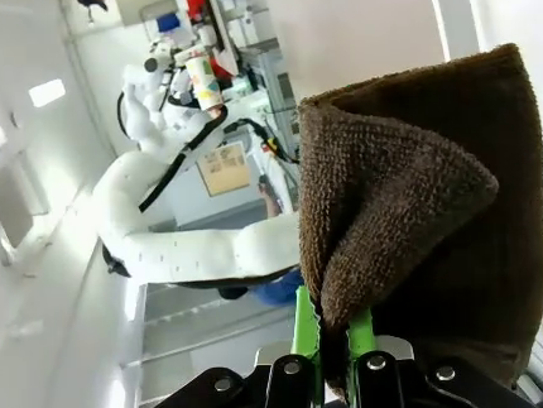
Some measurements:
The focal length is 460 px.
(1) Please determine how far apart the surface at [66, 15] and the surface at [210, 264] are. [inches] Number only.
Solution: 188.6
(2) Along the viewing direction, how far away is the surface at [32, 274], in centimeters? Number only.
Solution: 275.6
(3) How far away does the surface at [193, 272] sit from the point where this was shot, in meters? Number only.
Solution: 0.940
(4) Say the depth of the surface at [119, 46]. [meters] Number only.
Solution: 4.766
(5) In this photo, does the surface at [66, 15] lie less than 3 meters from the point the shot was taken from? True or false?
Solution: False.
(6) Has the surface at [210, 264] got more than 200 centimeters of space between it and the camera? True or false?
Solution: False.
